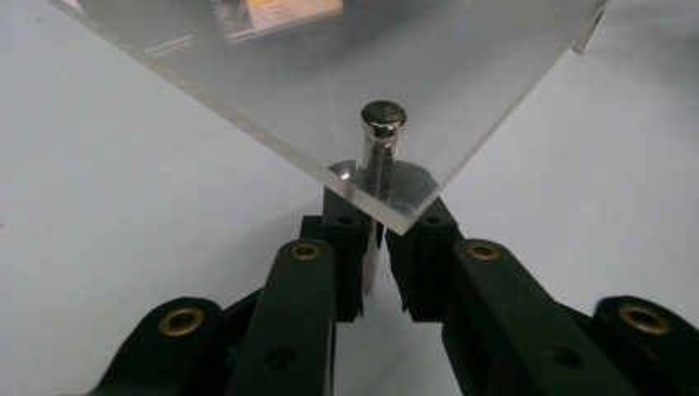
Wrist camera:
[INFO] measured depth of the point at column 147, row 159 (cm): 13
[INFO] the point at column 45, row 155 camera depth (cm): 12
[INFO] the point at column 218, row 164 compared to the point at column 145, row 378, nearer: point at column 145, row 378
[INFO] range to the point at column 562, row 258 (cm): 13
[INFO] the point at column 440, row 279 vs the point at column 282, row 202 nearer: point at column 440, row 279
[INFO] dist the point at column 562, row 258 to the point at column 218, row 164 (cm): 13
